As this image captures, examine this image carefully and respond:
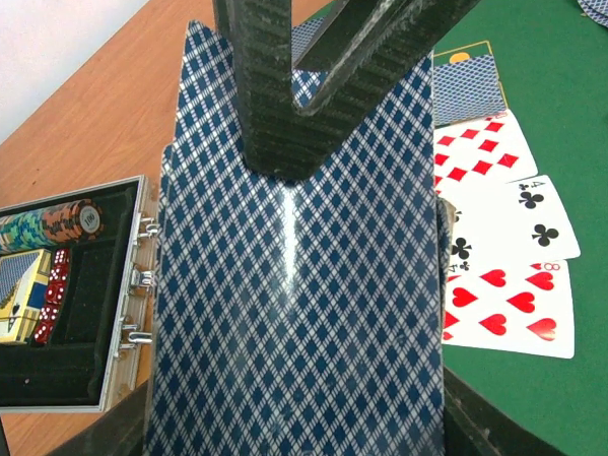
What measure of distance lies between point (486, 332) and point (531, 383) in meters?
0.036

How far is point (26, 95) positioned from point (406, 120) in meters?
0.642

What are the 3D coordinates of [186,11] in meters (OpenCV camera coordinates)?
(-0.154, -0.282, 0.513)

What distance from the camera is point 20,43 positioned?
504 mm

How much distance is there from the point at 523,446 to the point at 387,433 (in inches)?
0.80

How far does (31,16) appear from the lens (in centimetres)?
49.6

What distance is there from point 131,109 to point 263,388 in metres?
0.481

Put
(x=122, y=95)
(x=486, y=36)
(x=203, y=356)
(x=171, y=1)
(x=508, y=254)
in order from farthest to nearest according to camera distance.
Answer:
(x=171, y=1), (x=122, y=95), (x=486, y=36), (x=508, y=254), (x=203, y=356)

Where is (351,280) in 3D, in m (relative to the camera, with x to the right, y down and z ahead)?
(0.009, 0.010, 0.072)

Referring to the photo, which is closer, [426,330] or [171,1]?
[426,330]

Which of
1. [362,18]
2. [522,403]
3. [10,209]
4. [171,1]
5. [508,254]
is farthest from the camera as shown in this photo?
[171,1]

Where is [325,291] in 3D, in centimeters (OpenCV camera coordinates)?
(0.4, 1.2, 7.2)

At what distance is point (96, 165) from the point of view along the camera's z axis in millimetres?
452

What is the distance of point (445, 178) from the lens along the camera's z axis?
29.6cm

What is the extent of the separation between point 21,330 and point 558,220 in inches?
17.55

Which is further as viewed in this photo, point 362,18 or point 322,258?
point 362,18

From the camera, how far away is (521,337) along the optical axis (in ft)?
0.787

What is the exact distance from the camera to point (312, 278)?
2.84 inches

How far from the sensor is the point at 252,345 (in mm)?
69

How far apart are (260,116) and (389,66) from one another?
25 millimetres

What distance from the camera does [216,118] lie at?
0.075m

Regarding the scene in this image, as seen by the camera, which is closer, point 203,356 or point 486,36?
point 203,356

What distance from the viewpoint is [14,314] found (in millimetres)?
361
